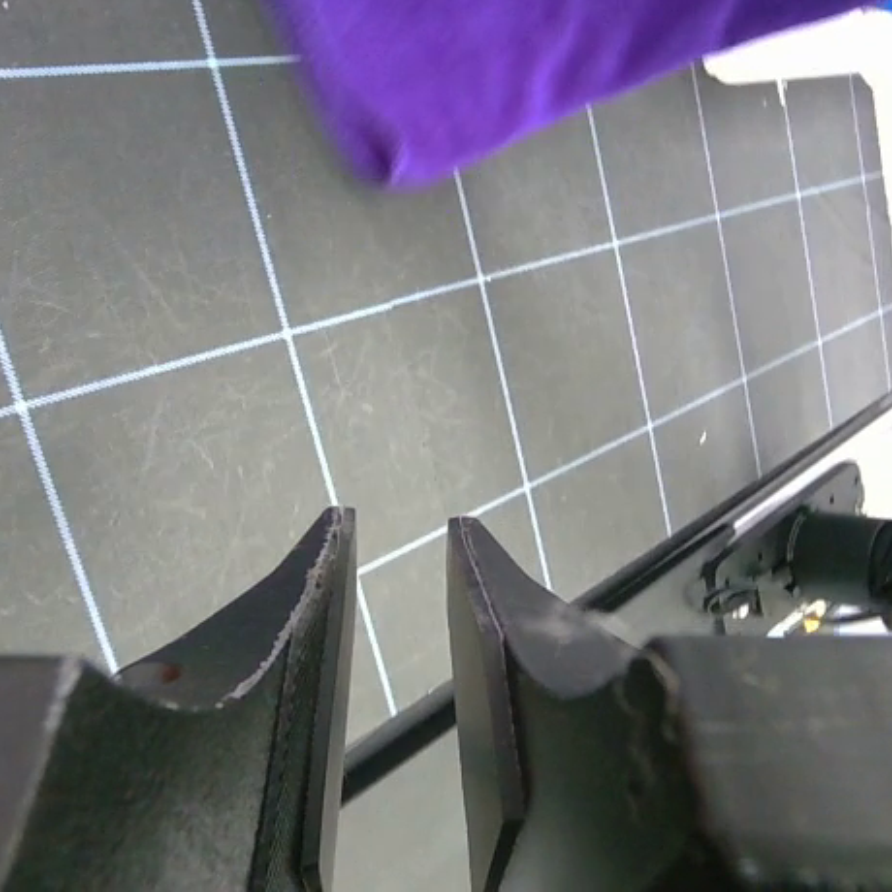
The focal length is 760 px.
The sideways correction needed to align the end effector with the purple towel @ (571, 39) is 3.3 inches to the right.
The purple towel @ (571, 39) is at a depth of 15.0 inches.
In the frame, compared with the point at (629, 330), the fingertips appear lower.
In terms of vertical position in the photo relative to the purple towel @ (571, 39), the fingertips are further down.
